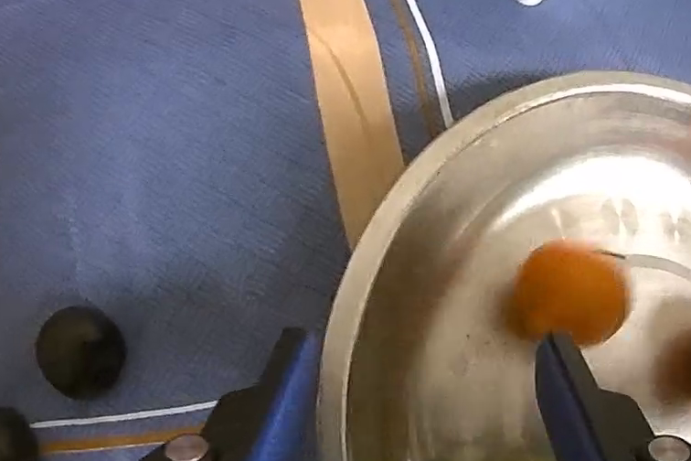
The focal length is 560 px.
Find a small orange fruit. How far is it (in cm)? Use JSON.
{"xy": [571, 286], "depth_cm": 16.6}
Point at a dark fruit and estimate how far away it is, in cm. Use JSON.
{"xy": [79, 344], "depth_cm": 13.3}
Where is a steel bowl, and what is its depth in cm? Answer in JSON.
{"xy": [652, 171], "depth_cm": 21.2}
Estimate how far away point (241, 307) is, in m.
0.17
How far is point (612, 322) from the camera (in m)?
0.17
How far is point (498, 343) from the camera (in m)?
0.18
